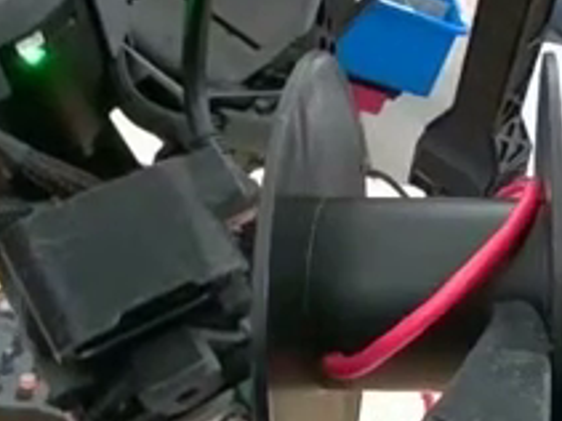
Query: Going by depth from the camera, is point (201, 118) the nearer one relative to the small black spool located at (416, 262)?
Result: No.
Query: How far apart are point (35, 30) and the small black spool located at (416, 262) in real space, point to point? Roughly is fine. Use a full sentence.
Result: The 3D distance between point (35, 30) and the small black spool located at (416, 262) comes to 6 in.
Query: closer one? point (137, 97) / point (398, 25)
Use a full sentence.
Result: Depth-wise, of point (137, 97) and point (398, 25), the nearer is point (137, 97).
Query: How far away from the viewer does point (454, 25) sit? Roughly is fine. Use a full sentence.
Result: In this image, the depth of point (454, 25) is roughly 81 in.
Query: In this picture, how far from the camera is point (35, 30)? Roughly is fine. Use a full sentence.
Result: Measured from the camera, point (35, 30) is 9 in away.
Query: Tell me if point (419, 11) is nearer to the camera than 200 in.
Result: Yes.
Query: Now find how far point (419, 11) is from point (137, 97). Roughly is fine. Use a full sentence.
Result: A straight line from point (137, 97) to point (419, 11) would be 73 in long.
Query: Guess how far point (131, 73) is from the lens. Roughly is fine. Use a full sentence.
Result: Relative to the camera, point (131, 73) sits at a depth of 11 in.
